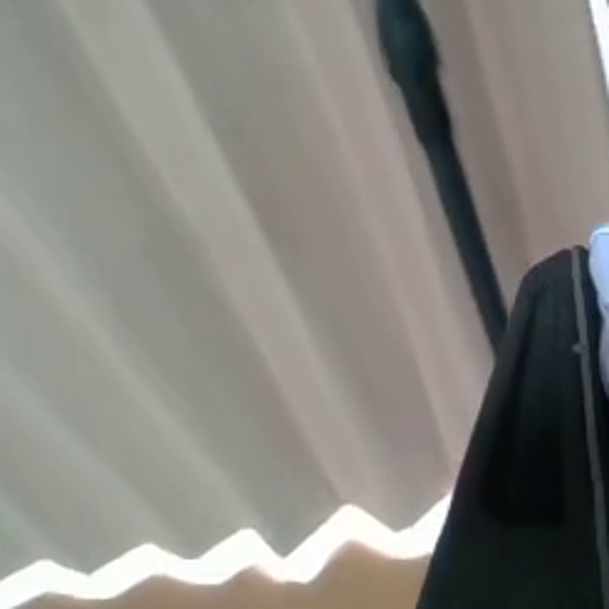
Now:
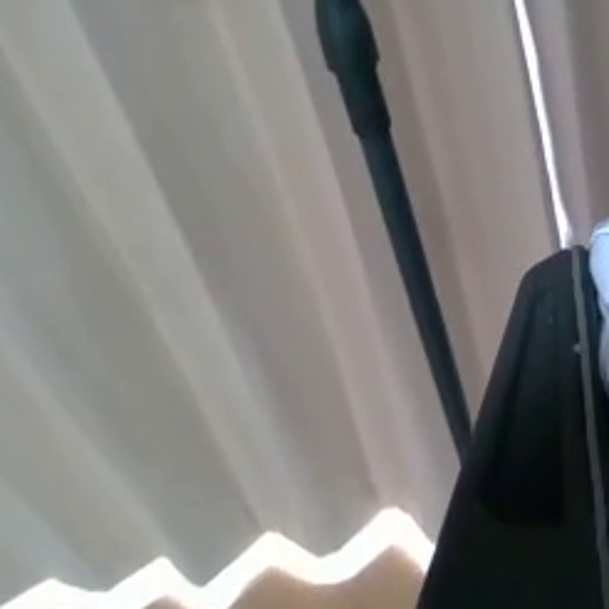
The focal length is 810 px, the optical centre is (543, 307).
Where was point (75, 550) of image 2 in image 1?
[165, 520]
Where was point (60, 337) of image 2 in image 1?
[148, 323]
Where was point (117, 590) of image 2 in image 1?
[206, 558]
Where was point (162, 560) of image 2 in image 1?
[247, 531]
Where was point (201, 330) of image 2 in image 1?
[280, 316]
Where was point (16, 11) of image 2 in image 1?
[95, 9]
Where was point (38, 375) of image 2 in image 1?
[129, 357]
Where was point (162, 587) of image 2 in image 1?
[248, 557]
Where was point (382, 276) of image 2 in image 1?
[455, 265]
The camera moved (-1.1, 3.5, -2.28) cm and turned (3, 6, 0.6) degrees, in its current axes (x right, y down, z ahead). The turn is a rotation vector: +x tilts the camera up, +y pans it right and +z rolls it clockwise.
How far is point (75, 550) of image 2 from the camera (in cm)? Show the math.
Same point in image 1: (165, 520)
Lens distortion: too large to triangulate
Depth by eye: about 108.4 cm
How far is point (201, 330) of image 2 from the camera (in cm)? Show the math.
Same point in image 1: (280, 316)
Lens distortion: small
Corrected for the turn = (280, 316) rotated by (-3, -6, -0.6) degrees = (182, 363)
Parallax in y = 363 - 330 = 33 px
Pixels from centre = 363 - 307 = 56 px
Depth = (focal length * move down - pixels from centre * move ahead) / parallax = (810 * 3.5 - 56 * (-2.28)) / 33 = (2835 - (-127.68)) / 33 = 2962.68 / 33 = 89.8 cm
